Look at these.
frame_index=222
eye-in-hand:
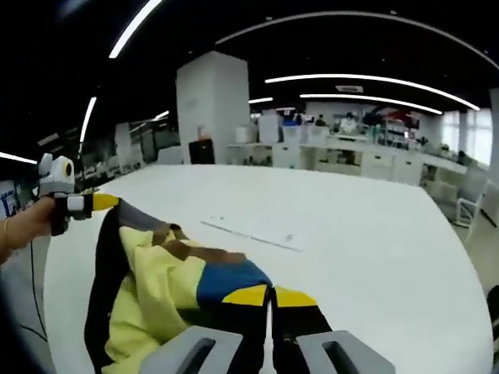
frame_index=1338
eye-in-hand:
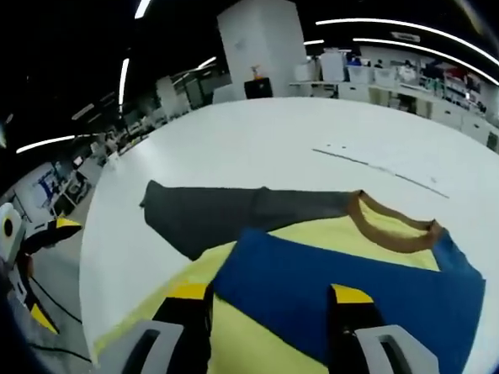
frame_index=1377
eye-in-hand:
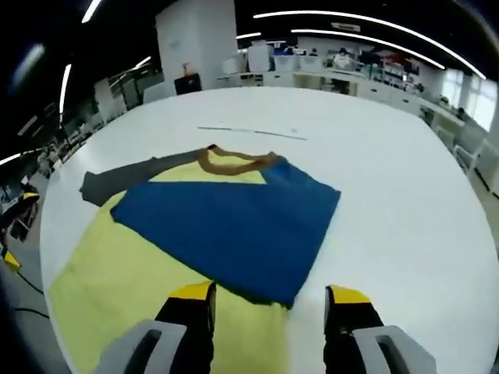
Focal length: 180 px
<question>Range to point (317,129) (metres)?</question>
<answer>0.36 m</answer>
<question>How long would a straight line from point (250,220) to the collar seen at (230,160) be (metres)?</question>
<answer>0.13 m</answer>
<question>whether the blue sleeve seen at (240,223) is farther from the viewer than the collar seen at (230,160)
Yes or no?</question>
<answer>no</answer>
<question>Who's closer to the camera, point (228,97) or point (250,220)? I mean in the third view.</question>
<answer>point (250,220)</answer>
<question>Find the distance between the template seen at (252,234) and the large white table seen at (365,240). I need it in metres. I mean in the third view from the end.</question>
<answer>0.26 m</answer>
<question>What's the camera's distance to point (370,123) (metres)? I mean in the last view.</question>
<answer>0.39 m</answer>
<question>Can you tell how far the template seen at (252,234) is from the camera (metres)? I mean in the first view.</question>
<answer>0.40 m</answer>
